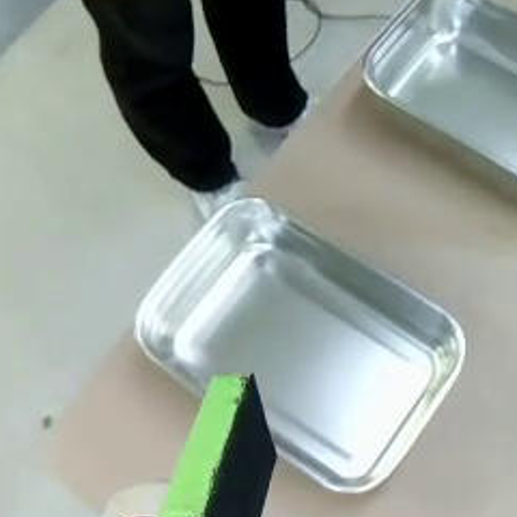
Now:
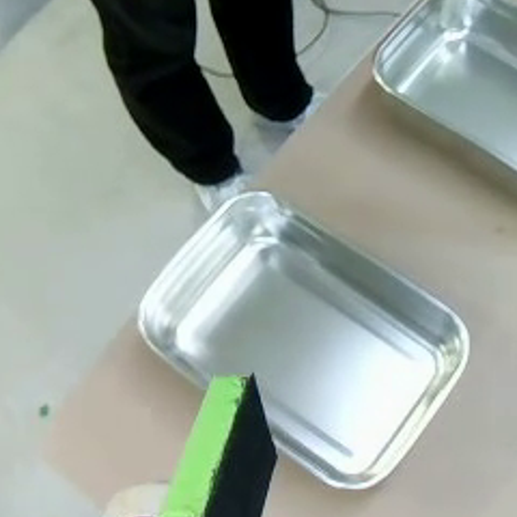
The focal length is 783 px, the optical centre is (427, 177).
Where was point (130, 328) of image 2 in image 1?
[128, 338]
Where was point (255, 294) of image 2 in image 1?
[251, 300]
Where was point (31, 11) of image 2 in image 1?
[25, 23]
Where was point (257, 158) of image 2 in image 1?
[253, 164]
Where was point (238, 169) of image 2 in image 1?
[235, 175]
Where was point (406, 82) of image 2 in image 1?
[397, 86]
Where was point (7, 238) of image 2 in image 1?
[6, 250]
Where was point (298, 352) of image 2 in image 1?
[295, 357]
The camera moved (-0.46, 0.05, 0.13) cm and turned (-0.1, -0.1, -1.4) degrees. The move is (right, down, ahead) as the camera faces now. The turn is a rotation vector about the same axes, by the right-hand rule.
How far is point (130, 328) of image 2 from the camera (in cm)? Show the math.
In image 1: (128, 338)
Lens distortion: too large to triangulate
Depth by eye ≈ 49.9 cm
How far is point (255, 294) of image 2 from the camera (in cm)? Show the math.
In image 1: (251, 300)
Lens distortion: small
Corrected for the turn = (251, 300) rotated by (0.1, 0.1, 1.4) degrees = (250, 294)
Disparity in x = 250 − 255 = -5 px, too small to triangulate
Depth by eye ≈ 52.0 cm
